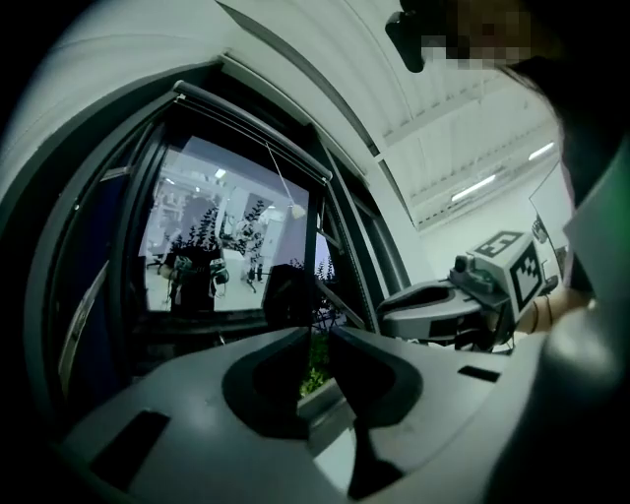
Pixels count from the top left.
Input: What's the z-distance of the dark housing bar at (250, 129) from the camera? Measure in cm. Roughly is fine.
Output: 37cm
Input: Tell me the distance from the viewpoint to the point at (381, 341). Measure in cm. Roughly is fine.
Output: 7cm
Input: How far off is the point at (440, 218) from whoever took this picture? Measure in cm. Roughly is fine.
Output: 294cm
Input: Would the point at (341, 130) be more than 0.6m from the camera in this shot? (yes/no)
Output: yes
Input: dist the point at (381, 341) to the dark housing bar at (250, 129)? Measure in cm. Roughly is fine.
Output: 59cm
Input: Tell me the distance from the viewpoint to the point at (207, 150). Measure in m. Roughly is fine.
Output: 0.37m
